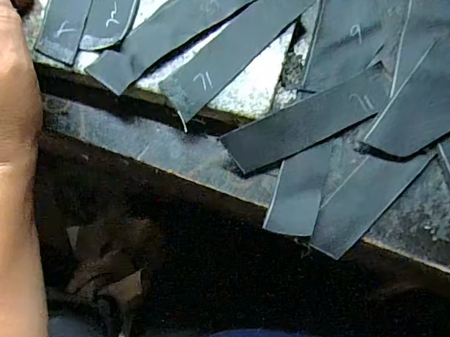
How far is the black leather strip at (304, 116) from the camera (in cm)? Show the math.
Edge pixels: (231, 157), (390, 84)
Real span ≈ 11.3 cm
Apparent span = √((390 - 231)² + (157 - 84)²) = 175 px
Focal length ≈ 410 px
Depth = focal length × real span / apparent span = 410 × 11.3 / 175 = 26.5 cm
